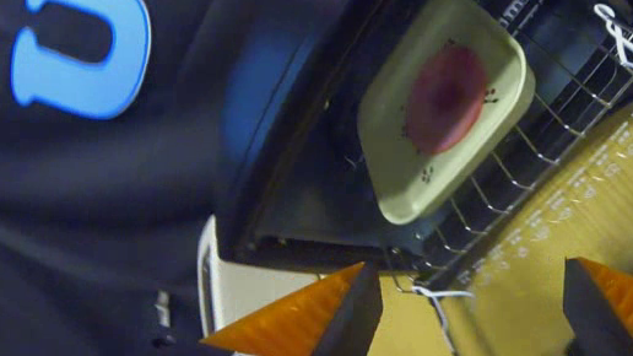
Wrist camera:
1. How far do you reckon the spot at (255,351) is from the black toaster oven located at (452,20), in centimeters? Number only.
25.4
2. At what distance from the camera does the black toaster oven located at (452,20) appear, in centimeters? Number only.
24.4
3. Looking at this photo, is the spot at (255,351) or the spot at (418,257) farther from where the picture was taken?
spot at (418,257)
4. From the camera, how far is the spot at (407,309), in centimeters? Number only.
37.3
5. Need depth of the spot at (393,336) from the camera. [centimeters] Number only.
38.8
6. Depth check: which is nearer the camera, the spot at (479,9) or the spot at (164,174)?
spot at (479,9)
7. What's the depth to the spot at (317,324), in centimeters? Number only.
11.9
